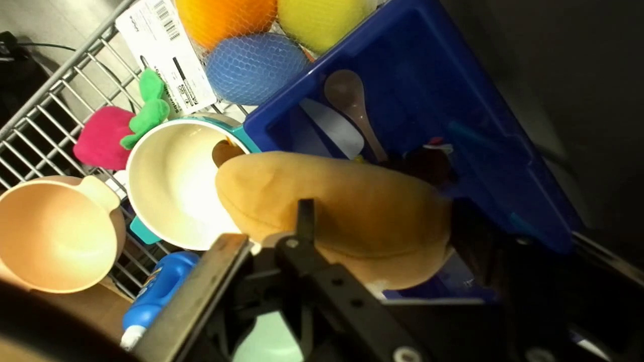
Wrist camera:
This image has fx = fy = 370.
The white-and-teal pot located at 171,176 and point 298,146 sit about 173 mm from each other.
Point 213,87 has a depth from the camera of 314 mm.
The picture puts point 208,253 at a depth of 115 mm.
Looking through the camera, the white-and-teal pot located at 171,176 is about 372 mm away.
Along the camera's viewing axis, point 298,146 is 266 mm out.
